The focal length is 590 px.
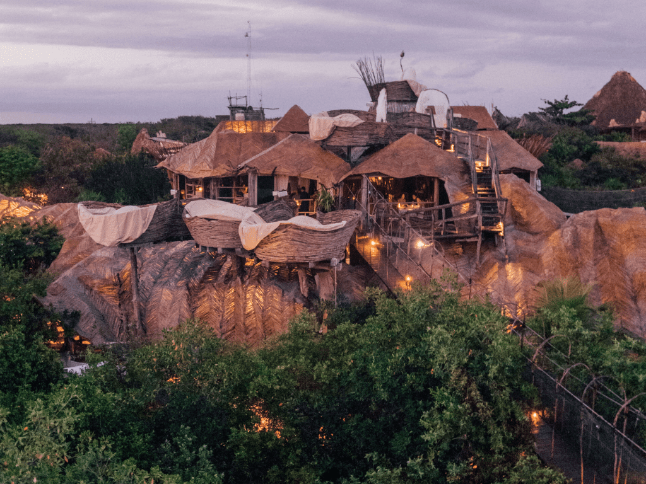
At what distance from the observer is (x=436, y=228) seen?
55.5 feet

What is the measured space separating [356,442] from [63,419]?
169 inches

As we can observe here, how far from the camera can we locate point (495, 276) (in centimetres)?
1555

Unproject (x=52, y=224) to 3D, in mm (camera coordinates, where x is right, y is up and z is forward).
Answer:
(-9795, 627, 21359)

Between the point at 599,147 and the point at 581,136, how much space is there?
4.06 feet

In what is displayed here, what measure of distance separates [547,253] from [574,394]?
8.01 metres

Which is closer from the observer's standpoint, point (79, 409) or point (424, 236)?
point (79, 409)

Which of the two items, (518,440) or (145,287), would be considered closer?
(518,440)

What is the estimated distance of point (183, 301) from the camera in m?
17.8

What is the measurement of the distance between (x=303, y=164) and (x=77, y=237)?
923 centimetres

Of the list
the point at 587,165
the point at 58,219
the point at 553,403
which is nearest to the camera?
the point at 553,403

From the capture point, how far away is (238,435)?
9.05 metres

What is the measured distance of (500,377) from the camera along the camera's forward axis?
823 centimetres

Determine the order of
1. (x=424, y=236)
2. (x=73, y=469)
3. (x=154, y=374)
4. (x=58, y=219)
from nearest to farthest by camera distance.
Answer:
(x=73, y=469) → (x=154, y=374) → (x=424, y=236) → (x=58, y=219)

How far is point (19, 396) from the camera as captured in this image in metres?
9.98

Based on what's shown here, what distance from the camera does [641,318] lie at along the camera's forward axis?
14.6 metres

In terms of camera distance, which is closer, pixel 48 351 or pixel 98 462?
pixel 98 462

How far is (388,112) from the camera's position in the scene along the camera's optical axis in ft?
77.4

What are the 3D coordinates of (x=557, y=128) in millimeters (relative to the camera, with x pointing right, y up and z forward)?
(13796, 6703, 34781)

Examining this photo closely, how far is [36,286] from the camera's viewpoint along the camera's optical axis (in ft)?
49.5

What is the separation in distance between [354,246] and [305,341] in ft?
26.4

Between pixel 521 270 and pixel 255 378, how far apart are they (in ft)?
28.8

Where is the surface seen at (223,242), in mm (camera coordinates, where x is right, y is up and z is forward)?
(-2600, -25, 15461)
